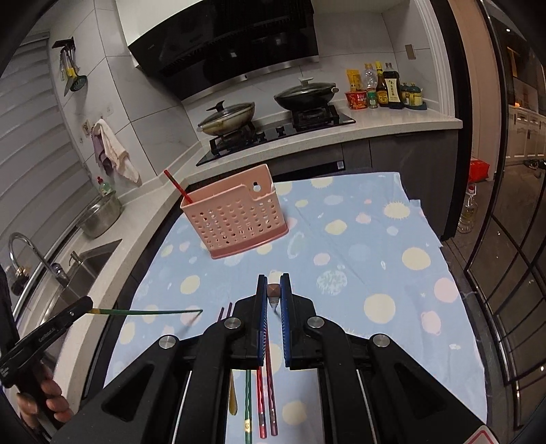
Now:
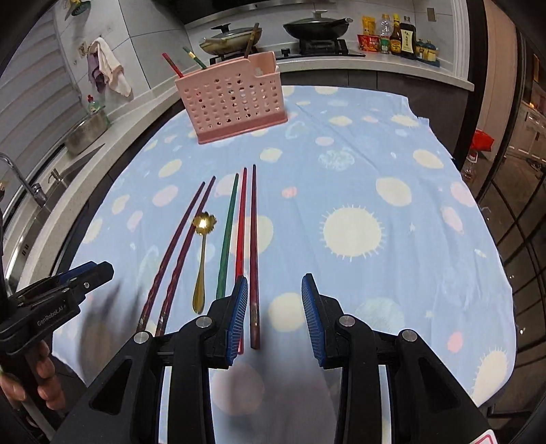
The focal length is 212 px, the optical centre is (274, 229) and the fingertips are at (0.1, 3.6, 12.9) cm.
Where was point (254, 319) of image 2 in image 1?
[273, 419]
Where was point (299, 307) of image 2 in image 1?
[303, 408]
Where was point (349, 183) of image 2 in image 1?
[342, 307]
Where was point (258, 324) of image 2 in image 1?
[276, 421]
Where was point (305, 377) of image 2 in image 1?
out of view
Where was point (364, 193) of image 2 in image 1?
[354, 316]
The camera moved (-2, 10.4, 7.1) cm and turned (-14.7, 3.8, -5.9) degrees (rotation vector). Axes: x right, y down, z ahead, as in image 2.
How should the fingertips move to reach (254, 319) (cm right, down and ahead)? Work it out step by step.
Same point in image 1: (273, 419)
Lens distortion: too large to triangulate
Depth ~ 16.9 cm
Right of the camera ~ -1.7 cm
Down from the camera ~ 7.7 cm
Offset = (right, down, depth) - fingertips = (-1.7, 7.7, 16.9) - (0.1, 3.6, 12.9) = (-1.8, 4.1, 4.0) cm
Between the fingers? no
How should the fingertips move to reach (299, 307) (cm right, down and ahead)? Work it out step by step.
Same point in image 1: (303, 408)
Lens distortion: too large to triangulate
Depth ~ 17.0 cm
Right of the camera ~ 2.1 cm
Down from the camera ~ 6.6 cm
Offset = (right, down, depth) - fingertips = (2.1, 6.6, 17.0) - (0.1, 3.6, 12.9) = (2.0, 3.0, 4.1) cm
Between the fingers? no
